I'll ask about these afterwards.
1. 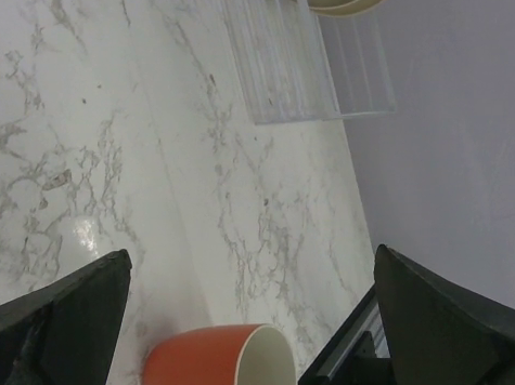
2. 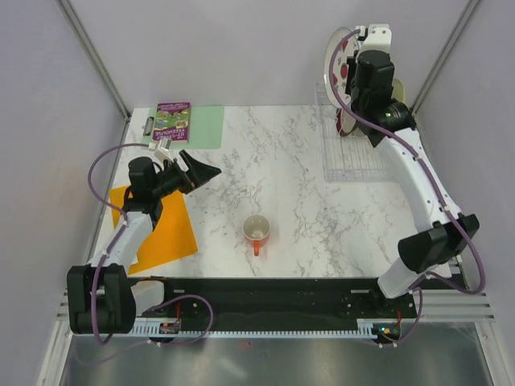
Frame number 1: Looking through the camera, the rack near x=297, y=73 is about 694 millimetres away.
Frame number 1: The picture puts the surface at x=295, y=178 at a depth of 622 millimetres.
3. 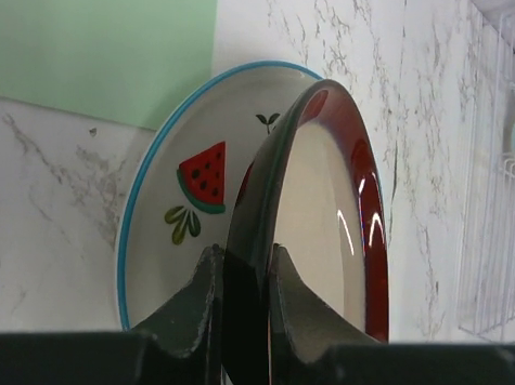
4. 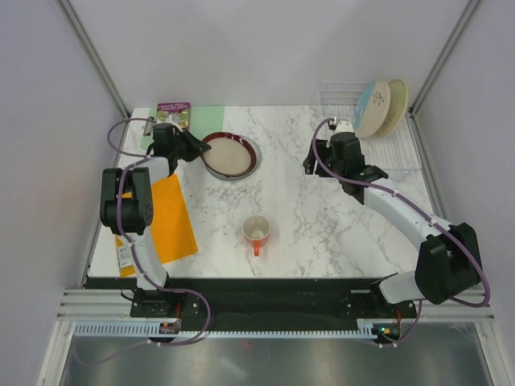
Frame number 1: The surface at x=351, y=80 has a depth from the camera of 873 millimetres.
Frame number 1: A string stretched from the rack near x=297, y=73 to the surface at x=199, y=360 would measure 515 millimetres.
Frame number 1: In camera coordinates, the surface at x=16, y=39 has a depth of 297 millimetres.
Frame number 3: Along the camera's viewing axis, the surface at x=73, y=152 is 171 millimetres out.
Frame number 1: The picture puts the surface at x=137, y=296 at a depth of 344 millimetres.
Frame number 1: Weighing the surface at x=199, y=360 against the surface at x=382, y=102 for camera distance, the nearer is the surface at x=199, y=360.
